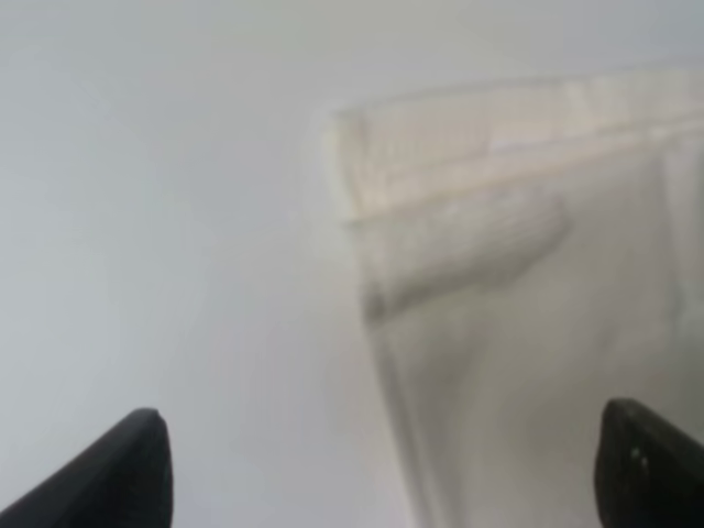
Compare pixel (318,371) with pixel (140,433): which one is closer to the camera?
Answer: pixel (140,433)
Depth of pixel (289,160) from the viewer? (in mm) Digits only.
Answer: 184
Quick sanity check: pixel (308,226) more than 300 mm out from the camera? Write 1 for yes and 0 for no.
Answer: 0
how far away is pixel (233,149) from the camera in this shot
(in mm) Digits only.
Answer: 185
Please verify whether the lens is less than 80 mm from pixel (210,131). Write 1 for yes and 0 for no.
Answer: 0
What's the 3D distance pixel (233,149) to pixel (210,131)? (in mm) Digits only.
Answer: 8
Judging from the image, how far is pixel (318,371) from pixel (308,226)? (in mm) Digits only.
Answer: 41
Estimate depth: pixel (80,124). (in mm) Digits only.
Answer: 185
